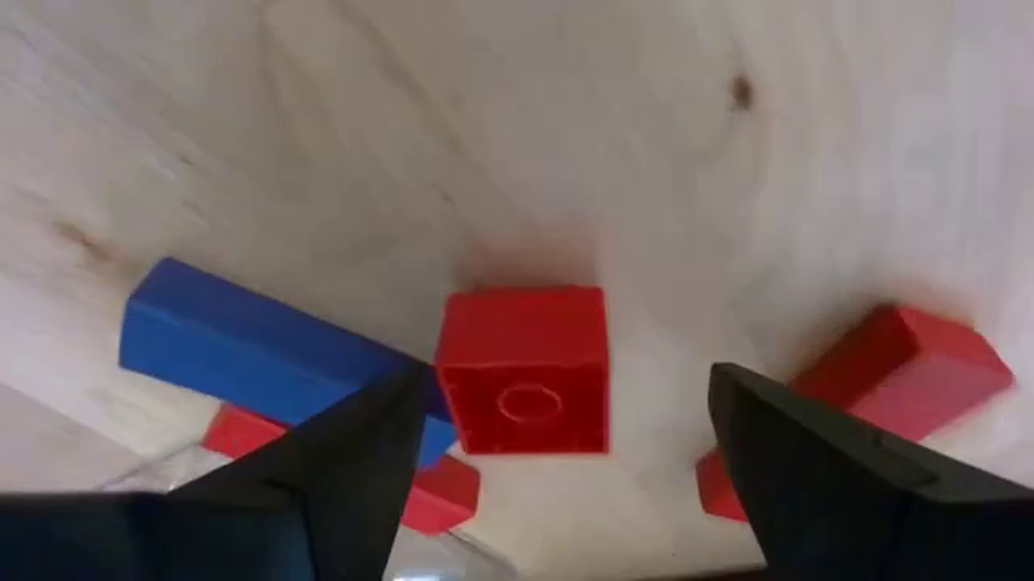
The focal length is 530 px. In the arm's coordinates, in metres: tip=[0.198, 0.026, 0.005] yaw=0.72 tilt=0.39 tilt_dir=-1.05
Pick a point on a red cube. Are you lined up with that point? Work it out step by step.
Red cube: at (524, 370)
Going straight down, the gripper lands at: (569, 382)
Offset right in the picture ~ -0.009 m
Offset up in the picture ~ 0.014 m
Picture right, in the arm's axes = (cos(yaw), sin(yaw)) = (cos(0.72), sin(0.72)) = (0.752, 0.659)
Picture up, in the arm's axes = (-sin(yaw), cos(yaw)) = (-0.659, 0.752)
Move = offset right * picture right + offset up * picture up = -0.009 * (0.752, 0.659) + 0.014 * (-0.659, 0.752) = (-0.016, 0.005) m
New position = tip + move = (0.198, 0.026) + (-0.016, 0.005) = (0.182, 0.031) m
Distance to move = sqrt((-0.016)**2 + 0.005**2) = 0.017 m
Lined up (within 0.02 m)? 0.017 < 0.02, so yes
